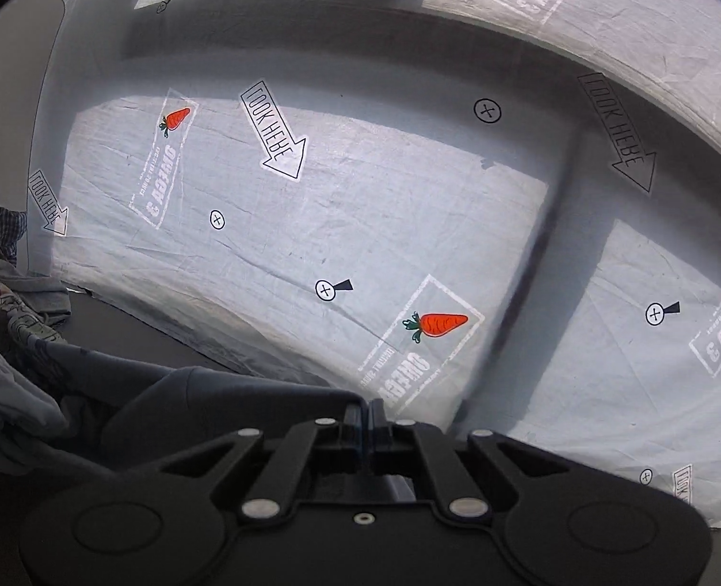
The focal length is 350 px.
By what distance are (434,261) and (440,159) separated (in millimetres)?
114

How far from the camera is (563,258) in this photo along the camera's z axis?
1.105 ft

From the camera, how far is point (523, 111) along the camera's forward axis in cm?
31.2

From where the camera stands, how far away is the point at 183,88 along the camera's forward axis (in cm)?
42.0

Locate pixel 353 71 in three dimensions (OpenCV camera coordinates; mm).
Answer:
(-9, -257, 354)

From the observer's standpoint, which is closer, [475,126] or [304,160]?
[475,126]

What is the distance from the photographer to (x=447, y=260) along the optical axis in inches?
15.02

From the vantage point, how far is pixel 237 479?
6.5 centimetres

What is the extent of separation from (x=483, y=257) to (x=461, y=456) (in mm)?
318

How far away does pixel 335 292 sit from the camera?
1.442 ft

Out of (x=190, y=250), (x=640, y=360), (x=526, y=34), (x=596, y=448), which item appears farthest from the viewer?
(x=190, y=250)

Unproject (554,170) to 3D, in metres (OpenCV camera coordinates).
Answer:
(0.201, -0.132, 0.318)

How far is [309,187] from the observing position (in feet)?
1.344

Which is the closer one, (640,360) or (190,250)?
(640,360)

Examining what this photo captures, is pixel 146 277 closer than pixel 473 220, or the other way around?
pixel 473 220

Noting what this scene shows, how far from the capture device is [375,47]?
0.339 m

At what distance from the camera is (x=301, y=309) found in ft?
1.530

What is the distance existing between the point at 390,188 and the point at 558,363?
0.916ft

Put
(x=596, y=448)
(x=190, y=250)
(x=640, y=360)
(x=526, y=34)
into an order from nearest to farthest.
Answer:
(x=526, y=34) < (x=640, y=360) < (x=596, y=448) < (x=190, y=250)

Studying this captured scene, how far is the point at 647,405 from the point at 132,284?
2.700ft

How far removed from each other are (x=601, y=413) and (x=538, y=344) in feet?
0.474

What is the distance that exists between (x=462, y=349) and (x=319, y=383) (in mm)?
196

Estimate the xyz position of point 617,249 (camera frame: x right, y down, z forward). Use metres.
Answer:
(0.281, -0.053, 0.313)
